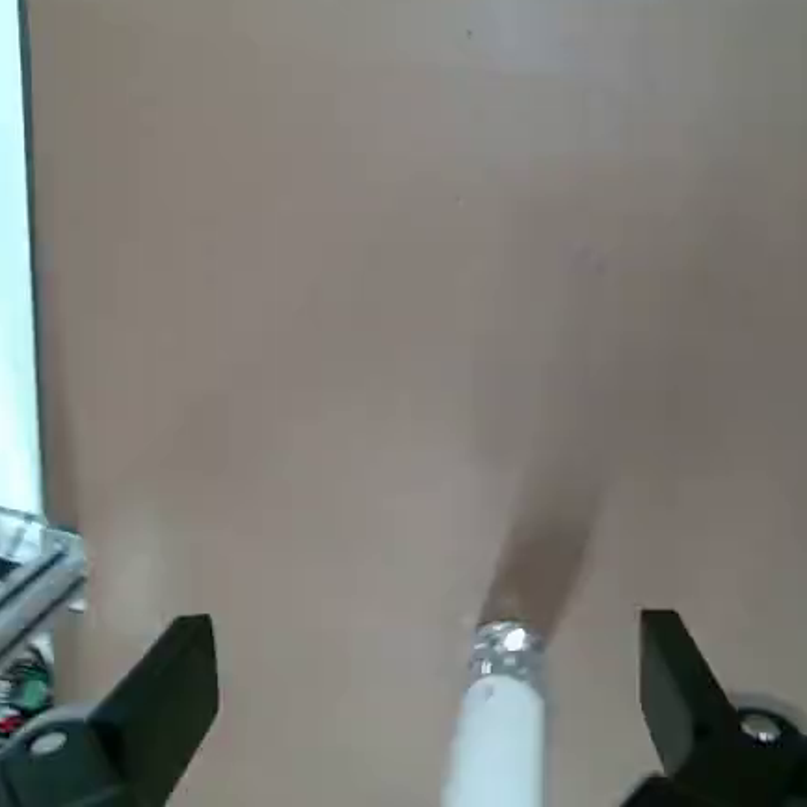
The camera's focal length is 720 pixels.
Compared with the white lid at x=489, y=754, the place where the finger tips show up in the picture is higher.
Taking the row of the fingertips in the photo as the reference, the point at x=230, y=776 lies below it.
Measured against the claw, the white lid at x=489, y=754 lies right.
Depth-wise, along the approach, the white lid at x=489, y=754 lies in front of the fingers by 27.1 cm.
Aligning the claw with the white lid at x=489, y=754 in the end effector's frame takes 1.8 cm to the right and 22.4 cm down.
